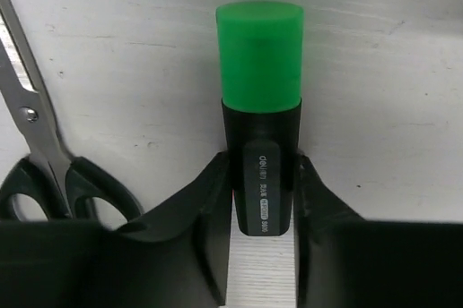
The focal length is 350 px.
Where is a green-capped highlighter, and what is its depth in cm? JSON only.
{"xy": [259, 32], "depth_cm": 10.2}
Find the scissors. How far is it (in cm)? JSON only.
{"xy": [64, 183], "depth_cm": 15.2}
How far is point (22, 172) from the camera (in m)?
0.147
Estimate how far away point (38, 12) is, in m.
0.115
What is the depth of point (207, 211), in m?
0.086
